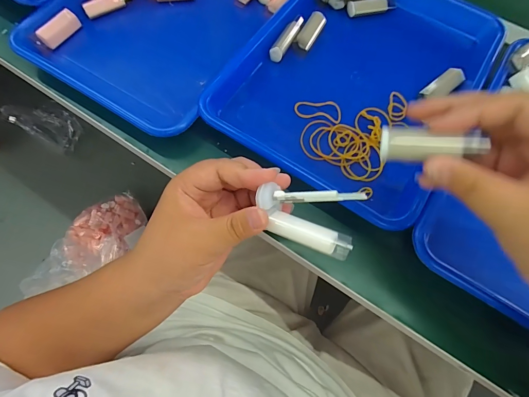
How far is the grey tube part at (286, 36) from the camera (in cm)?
37.0
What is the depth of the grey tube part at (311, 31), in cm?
38.3
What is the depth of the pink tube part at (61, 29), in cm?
37.4
